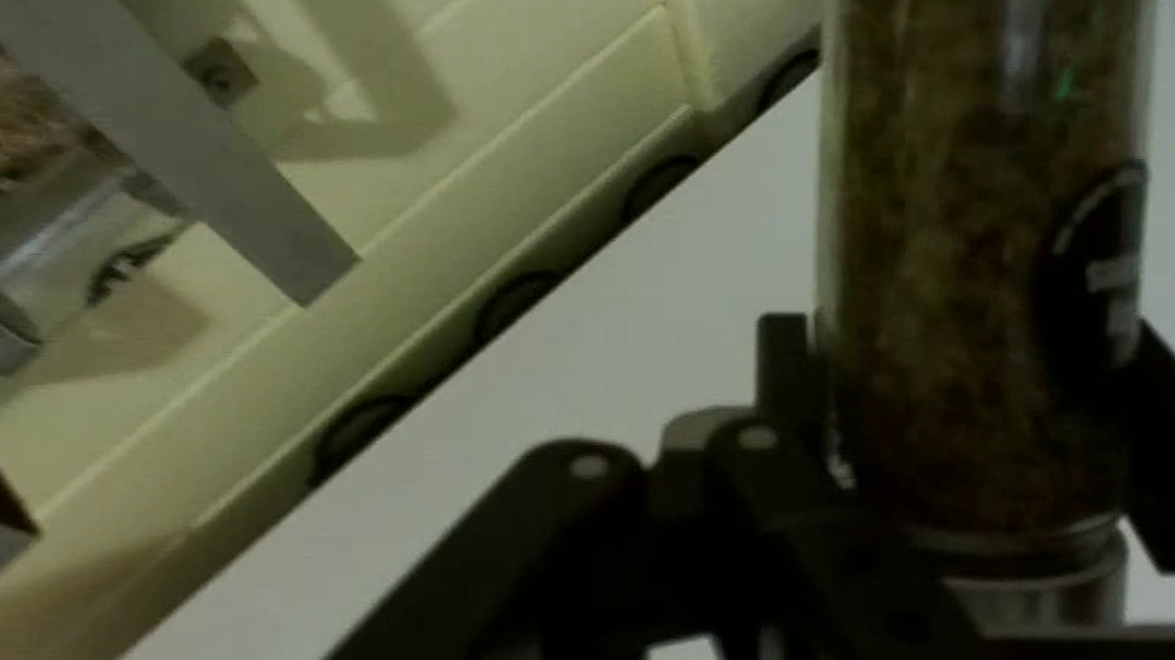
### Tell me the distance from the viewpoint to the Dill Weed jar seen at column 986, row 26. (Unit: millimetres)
The Dill Weed jar seen at column 986, row 26 is at a depth of 131 millimetres.

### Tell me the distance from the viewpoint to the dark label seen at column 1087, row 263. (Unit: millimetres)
The dark label seen at column 1087, row 263 is at a depth of 136 millimetres.

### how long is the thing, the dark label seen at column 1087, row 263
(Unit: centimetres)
The overall length of the dark label seen at column 1087, row 263 works out to 2.4 centimetres.

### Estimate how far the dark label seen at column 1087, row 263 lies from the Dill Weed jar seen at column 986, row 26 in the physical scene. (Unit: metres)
Measured in 3D, the distance from the Dill Weed jar seen at column 986, row 26 to the dark label seen at column 1087, row 263 is 0.032 metres.

